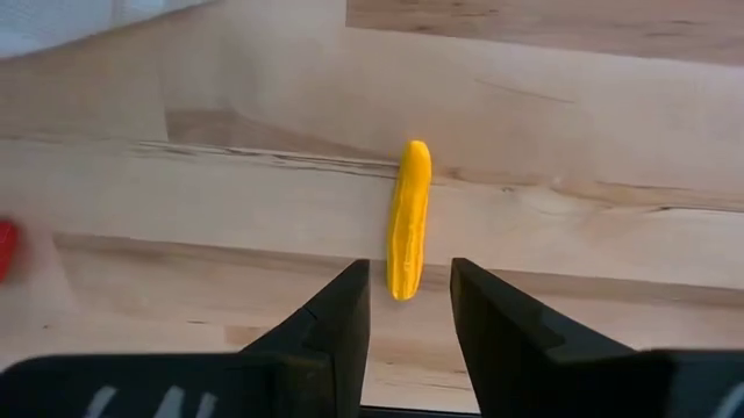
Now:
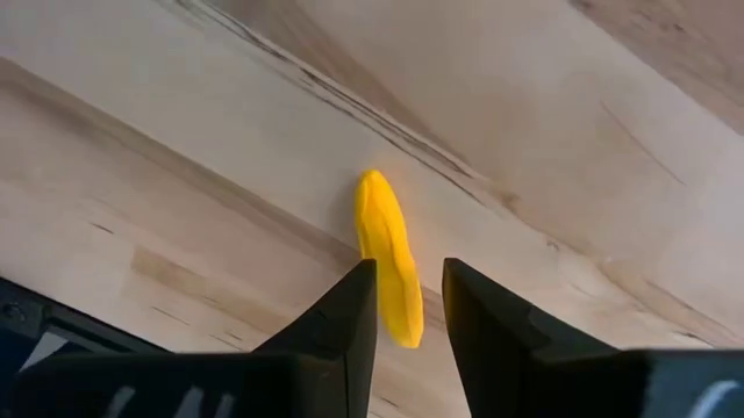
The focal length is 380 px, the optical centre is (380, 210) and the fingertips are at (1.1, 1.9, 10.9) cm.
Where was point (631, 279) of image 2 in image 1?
[586, 186]
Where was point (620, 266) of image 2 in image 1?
[570, 181]
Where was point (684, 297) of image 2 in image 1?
[634, 182]
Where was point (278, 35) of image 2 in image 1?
[249, 142]
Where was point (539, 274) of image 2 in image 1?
[511, 216]
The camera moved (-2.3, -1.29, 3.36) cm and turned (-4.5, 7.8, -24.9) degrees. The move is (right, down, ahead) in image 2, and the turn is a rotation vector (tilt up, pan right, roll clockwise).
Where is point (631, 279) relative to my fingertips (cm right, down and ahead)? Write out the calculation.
In image 1: (586, 186)
Lens distortion: small
Corrected for the turn = (586, 186) rotated by (4.5, -7.8, 24.9) degrees = (522, 232)
Shift in x = 522 - 631 = -109 px
Pixels from centre = 522 - 380 = 142 px
Depth = (focal length × move right - pixels from centre × move ahead) / shift = (380 × (-2.3) - 142 × 3.36) / (-109) = (-874 - 477.12) / (-109) = -1351.12 / (-109) = 12.4 cm
Right of the camera = (x - centre x) × depth / focal length = (631 - 380) × 12.4 / 380 = 8.2 cm
Down from the camera = (y - centre y) × depth / focal length = (279 - 210) × 12.4 / 380 = 2.3 cm
Offset = (right, down, depth) - fingertips = (8.2, 2.3, 12.4) - (1.1, 1.9, 10.9) = (7.1, 0.4, 1.5) cm
Would closing now pinch that exact spot? no
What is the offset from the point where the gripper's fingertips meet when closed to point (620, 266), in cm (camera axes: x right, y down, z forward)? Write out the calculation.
In image 1: (570, 181)
Lens distortion: small
Corrected for the turn = (570, 181) rotated by (4.5, -7.8, 24.9) degrees = (512, 222)
Shift in x = 512 - 620 = -108 px
Pixels from centre = 512 - 380 = 132 px
Depth = (focal length × move right - pixels from centre × move ahead) / shift = (380 × (-2.3) - 132 × 3.36) / (-108) = (-874 - 443.52) / (-108) = -1317.52 / (-108) = 12.2 cm
Right of the camera = (x - centre x) × depth / focal length = (620 - 380) × 12.2 / 380 = 7.7 cm
Down from the camera = (y - centre y) × depth / focal length = (266 - 210) × 12.2 / 380 = 1.8 cm
Offset = (right, down, depth) - fingertips = (7.7, 1.8, 12.2) - (1.1, 1.9, 10.9) = (6.6, -0.1, 1.3) cm
Would closing now pinch that exact spot? no
